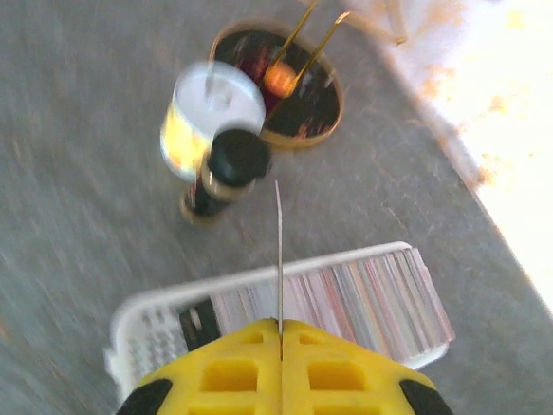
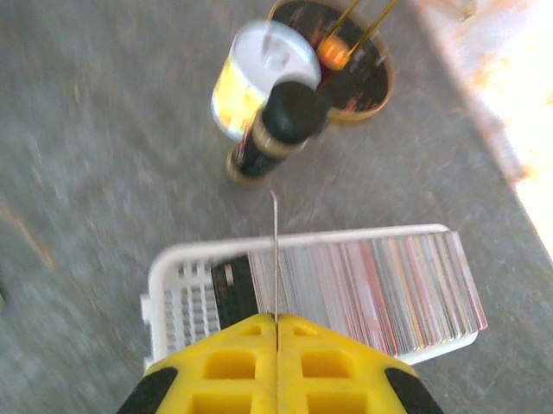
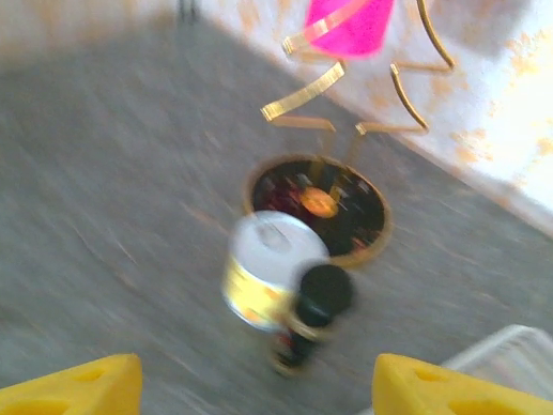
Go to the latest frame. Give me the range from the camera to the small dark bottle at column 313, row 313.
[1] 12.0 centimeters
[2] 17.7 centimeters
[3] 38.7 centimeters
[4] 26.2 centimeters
[4]
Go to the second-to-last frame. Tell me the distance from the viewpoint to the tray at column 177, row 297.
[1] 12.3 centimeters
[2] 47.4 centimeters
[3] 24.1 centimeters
[3]
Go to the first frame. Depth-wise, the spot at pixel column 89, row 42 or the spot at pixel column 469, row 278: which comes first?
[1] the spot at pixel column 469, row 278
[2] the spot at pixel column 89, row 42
[2]
